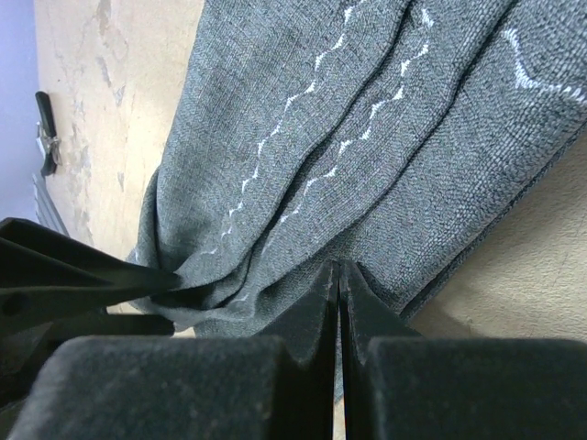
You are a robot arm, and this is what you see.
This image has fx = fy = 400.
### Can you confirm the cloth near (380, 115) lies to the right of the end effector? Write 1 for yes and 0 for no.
1

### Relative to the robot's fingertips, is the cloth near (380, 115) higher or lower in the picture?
The cloth near (380, 115) is higher in the picture.

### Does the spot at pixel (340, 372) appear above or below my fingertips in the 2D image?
In the 2D image, the spot at pixel (340, 372) is below the fingertips.

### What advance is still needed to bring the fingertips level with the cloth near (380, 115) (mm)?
Around 23 millimeters to go.

